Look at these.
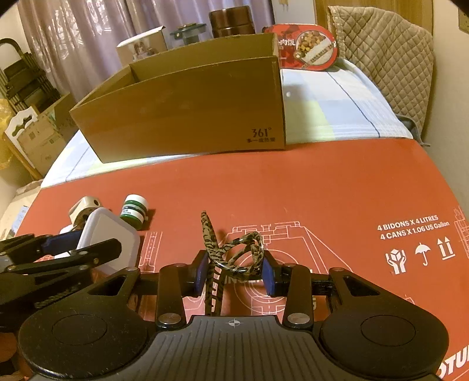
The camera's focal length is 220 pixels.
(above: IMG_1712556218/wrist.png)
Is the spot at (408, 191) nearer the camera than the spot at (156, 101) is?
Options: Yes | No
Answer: Yes
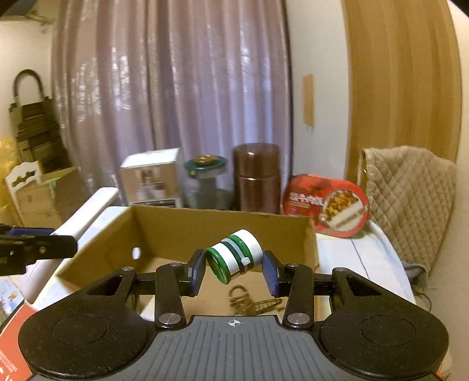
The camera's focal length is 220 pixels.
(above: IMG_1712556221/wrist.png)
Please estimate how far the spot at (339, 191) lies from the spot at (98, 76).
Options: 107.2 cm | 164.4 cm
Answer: 164.4 cm
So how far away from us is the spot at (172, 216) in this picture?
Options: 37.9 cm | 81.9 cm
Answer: 37.9 cm
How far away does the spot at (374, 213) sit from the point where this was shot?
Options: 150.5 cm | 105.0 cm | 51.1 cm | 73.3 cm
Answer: 51.1 cm
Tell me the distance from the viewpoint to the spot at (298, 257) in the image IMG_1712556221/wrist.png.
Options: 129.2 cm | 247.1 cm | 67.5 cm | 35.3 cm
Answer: 35.3 cm
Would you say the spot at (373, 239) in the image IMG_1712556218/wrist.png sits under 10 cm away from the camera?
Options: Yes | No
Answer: No
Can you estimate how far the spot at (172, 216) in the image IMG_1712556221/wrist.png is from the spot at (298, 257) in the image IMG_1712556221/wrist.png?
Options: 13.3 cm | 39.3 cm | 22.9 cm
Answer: 22.9 cm
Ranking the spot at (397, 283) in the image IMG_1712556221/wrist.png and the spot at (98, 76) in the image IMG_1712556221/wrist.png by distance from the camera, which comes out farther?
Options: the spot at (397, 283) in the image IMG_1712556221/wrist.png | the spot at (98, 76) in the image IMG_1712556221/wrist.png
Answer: the spot at (98, 76) in the image IMG_1712556221/wrist.png
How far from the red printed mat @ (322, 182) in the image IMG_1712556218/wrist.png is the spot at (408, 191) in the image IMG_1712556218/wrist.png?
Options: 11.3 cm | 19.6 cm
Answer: 11.3 cm
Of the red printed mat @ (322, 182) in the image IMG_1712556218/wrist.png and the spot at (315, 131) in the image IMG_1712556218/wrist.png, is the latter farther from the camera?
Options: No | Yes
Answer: Yes
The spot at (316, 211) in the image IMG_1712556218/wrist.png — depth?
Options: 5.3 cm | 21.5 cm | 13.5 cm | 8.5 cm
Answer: 21.5 cm
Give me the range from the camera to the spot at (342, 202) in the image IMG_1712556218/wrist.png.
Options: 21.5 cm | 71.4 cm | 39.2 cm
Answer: 21.5 cm
